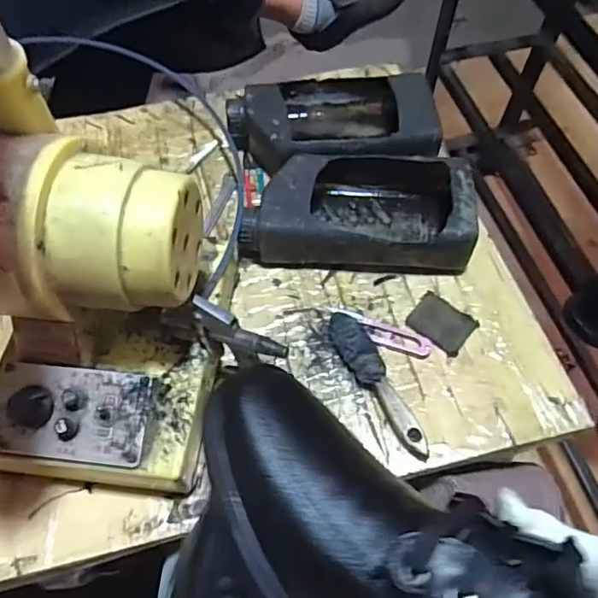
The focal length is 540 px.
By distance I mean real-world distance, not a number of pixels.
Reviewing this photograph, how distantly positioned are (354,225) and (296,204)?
0.287ft

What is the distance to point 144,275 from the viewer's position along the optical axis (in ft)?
1.081

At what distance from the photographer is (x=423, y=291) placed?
0.523 metres

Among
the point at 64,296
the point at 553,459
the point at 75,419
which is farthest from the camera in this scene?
the point at 553,459

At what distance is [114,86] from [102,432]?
2.728 feet

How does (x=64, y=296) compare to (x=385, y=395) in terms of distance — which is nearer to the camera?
(x=64, y=296)

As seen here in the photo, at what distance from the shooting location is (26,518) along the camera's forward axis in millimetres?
423

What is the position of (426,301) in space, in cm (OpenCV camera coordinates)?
(12.2, 0.2, 51.3)

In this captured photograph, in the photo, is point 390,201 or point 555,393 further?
point 390,201

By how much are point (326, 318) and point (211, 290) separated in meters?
0.119

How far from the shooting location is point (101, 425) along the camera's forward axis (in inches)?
15.28

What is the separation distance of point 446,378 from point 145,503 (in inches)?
10.79

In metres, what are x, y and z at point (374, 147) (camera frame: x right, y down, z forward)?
(0.078, -0.157, 0.555)

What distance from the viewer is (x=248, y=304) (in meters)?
0.524

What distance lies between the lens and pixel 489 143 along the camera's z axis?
1.133m

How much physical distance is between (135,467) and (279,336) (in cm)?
17.8

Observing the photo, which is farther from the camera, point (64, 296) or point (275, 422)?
point (64, 296)

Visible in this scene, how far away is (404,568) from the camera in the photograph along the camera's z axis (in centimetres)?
20.9

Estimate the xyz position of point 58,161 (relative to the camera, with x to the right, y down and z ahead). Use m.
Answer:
(-0.145, -0.083, 0.324)

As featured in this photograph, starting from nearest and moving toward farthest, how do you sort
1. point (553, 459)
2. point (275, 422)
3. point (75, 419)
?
point (275, 422), point (75, 419), point (553, 459)

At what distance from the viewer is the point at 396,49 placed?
148.6cm

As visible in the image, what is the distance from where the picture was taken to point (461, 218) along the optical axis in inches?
19.48

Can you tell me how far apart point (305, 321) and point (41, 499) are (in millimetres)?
266
